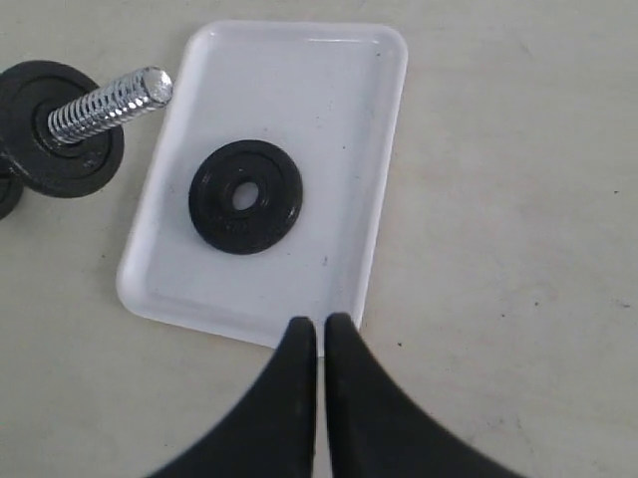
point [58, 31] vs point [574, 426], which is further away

point [58, 31]

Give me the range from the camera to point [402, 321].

336 millimetres

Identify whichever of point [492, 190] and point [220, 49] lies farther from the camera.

point [220, 49]

